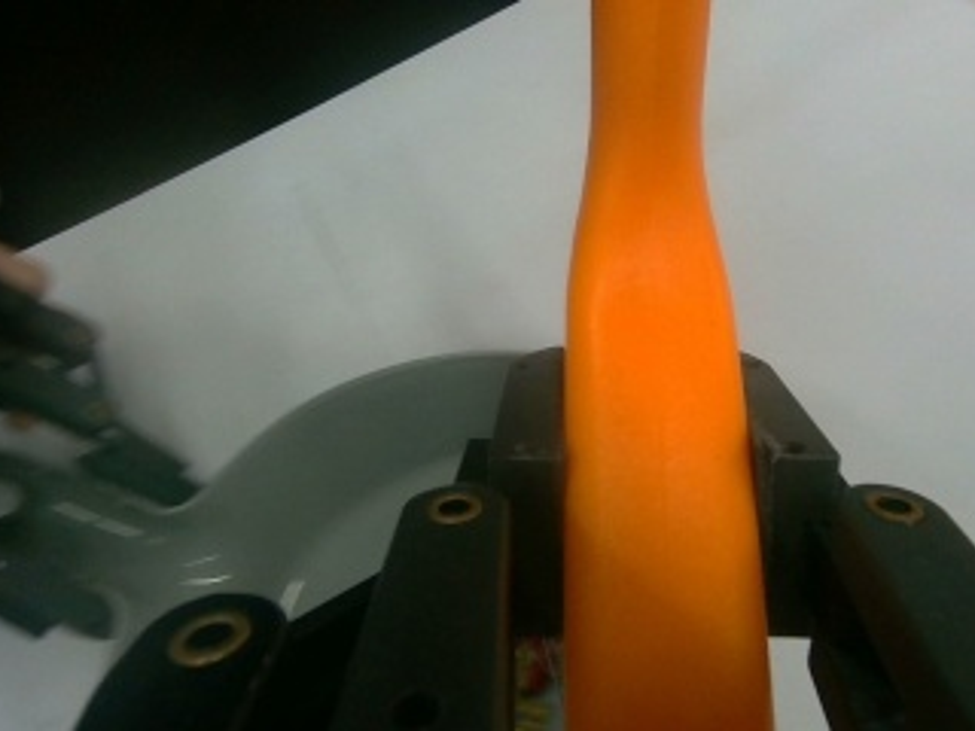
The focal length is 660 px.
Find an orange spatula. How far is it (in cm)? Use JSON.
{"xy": [647, 458], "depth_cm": 7.9}
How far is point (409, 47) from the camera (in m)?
0.354
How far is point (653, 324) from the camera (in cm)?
8.6
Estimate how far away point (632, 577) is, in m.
0.073
